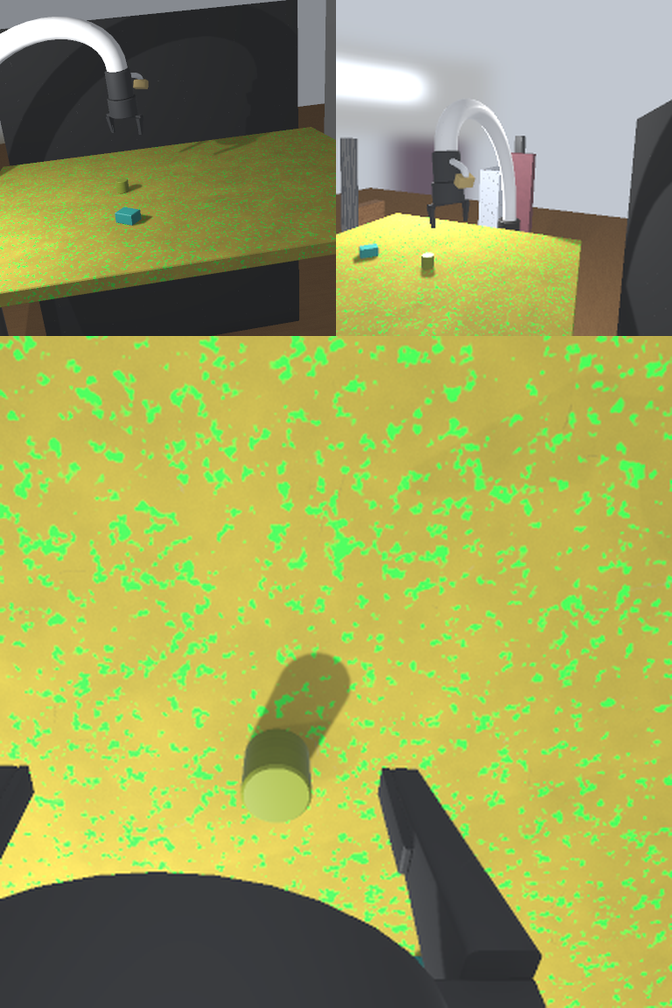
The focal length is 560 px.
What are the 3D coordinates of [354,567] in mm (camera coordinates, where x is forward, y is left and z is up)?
(238, -7, 45)

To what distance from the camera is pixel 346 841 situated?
11.87 inches

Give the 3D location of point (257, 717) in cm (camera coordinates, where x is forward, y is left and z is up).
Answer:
(26.5, 3.8, -2.1)

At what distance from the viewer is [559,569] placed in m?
0.247

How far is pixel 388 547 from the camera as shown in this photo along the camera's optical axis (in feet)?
0.774

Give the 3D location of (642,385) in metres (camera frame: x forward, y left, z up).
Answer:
(0.218, -0.115, 0.109)

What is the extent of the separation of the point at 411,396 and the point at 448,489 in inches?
1.51

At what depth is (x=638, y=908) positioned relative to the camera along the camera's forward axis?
1.109ft

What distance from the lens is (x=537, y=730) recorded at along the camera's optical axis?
0.281 meters

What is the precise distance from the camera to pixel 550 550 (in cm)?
24.3

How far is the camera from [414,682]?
0.264 meters

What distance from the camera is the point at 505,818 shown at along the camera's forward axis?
30.3cm

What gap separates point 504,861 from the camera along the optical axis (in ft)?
1.035
